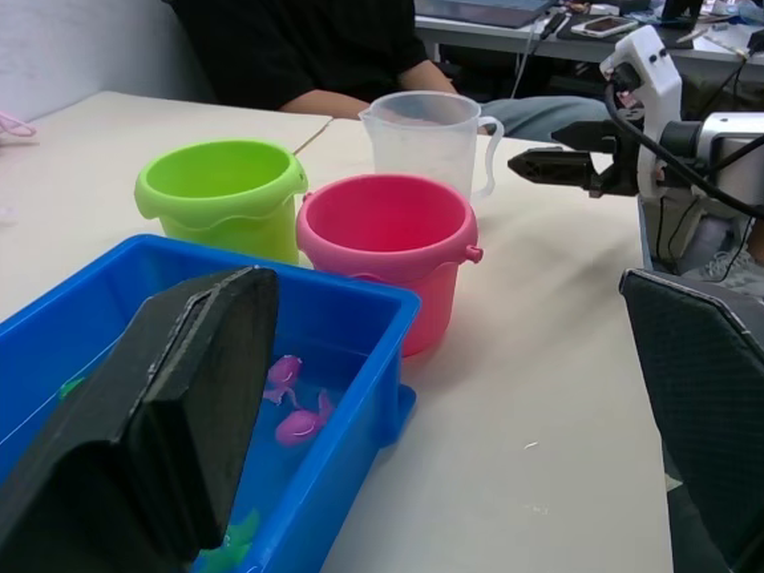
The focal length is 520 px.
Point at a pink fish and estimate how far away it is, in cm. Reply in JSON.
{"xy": [303, 424], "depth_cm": 28.8}
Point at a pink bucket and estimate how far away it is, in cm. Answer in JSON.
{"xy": [403, 231], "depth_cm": 38.5}
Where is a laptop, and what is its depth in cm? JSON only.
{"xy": [500, 16], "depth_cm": 113.3}
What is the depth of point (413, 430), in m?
0.307
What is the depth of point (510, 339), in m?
0.375
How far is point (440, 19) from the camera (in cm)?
113.0
